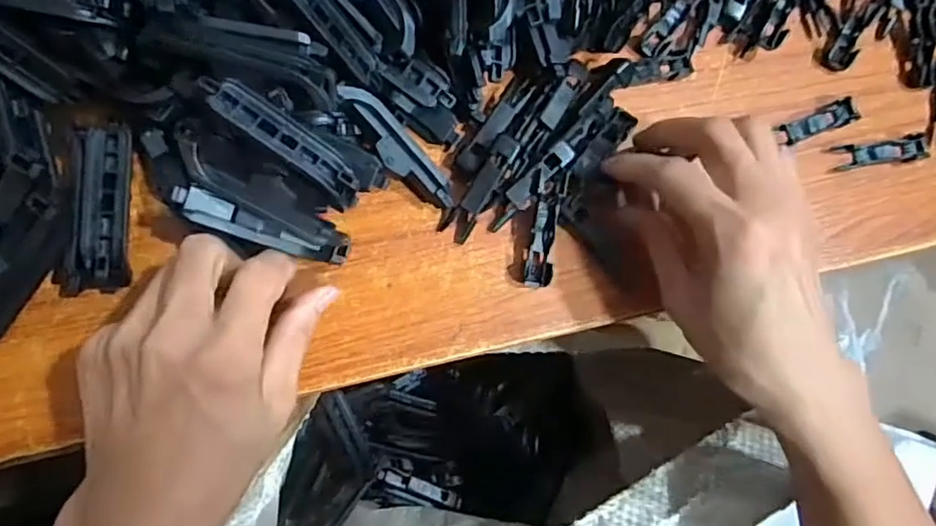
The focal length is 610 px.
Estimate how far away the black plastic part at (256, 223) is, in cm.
26.1
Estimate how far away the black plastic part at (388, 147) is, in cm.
27.5
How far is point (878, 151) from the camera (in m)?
0.325
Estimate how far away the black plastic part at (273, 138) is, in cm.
24.9
